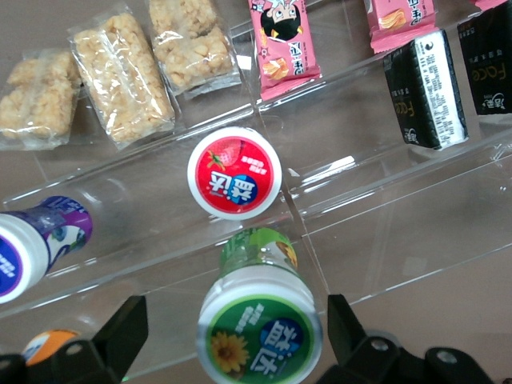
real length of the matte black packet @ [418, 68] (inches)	2.8
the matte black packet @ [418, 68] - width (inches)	1.8
